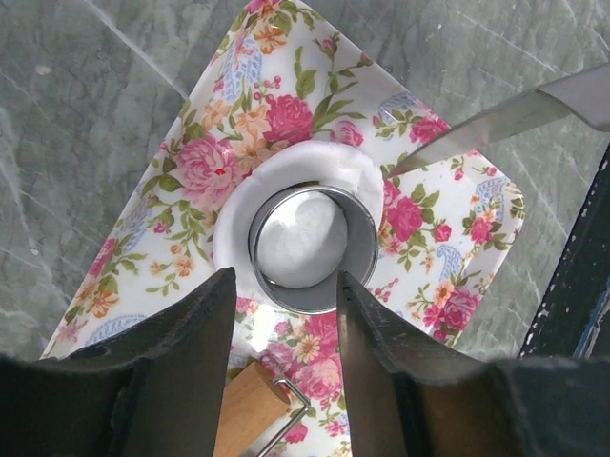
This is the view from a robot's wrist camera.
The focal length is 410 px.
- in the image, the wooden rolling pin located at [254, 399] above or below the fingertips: below
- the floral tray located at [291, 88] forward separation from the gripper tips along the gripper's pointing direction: 10.6 centimeters
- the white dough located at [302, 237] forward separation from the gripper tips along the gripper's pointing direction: 4.9 centimeters
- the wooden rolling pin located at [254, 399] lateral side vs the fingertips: left
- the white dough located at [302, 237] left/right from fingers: 0.5 centimeters to the right
